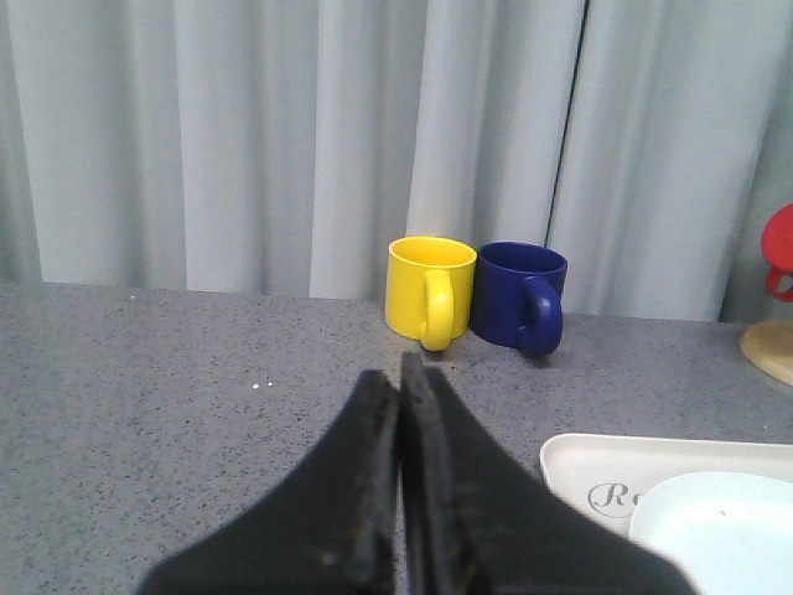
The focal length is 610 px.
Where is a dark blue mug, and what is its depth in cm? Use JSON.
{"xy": [518, 279], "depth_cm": 57.1}
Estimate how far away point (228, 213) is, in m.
0.654
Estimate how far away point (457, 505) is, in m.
0.070
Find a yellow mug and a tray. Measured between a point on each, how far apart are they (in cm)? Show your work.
Yellow mug: pixel (430, 269), depth ≈ 57.2 cm
Tray: pixel (601, 474), depth ≈ 42.9 cm
Gap in the image plane ≈ 18.2 cm
Depth gap = 57.2 - 42.9 = 14.3 cm
Straight-line distance = √(gap in the image plane² + depth gap²) = √(18.2² + 14.3²) = 23.1 cm
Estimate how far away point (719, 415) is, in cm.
51.4
